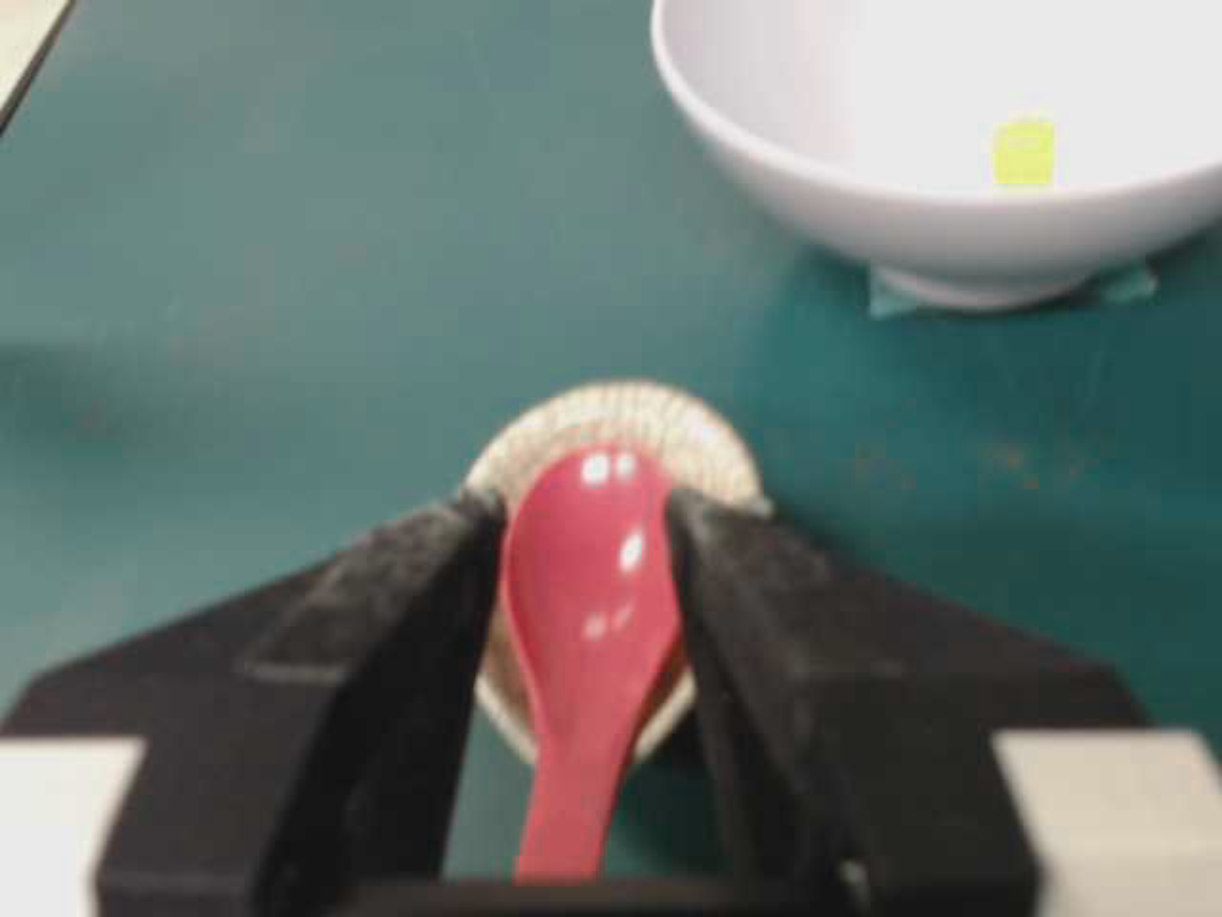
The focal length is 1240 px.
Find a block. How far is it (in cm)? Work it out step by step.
Location: (1026, 151)
Edge pixels: (993, 152), (1054, 152)
Size in the image = 1054 - 993 = 61 px
Physical size ~ 1.4 cm
Distance = focal length * physical size / size in the image = 1240 * 1.4 / 61 = 28.5 cm
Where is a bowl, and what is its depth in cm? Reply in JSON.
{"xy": [862, 201], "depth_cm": 23.6}
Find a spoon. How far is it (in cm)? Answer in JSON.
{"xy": [592, 591], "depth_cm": 23.5}
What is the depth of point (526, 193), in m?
0.362
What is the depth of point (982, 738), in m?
0.081
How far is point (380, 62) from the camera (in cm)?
42.3
